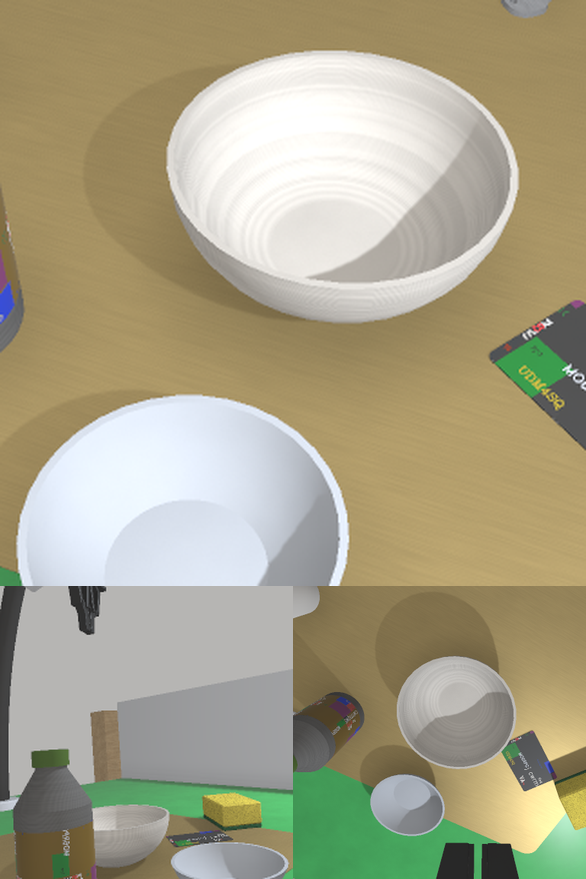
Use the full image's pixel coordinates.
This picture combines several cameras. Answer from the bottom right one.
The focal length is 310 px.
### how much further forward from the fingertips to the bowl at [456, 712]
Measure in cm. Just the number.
30.5

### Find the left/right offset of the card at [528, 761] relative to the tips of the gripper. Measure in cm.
6.9 to the right

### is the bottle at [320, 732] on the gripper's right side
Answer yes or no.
No.

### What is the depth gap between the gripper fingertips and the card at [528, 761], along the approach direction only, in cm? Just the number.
30.7

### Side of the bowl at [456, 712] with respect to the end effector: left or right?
left

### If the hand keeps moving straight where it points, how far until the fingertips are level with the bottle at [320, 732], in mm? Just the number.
211

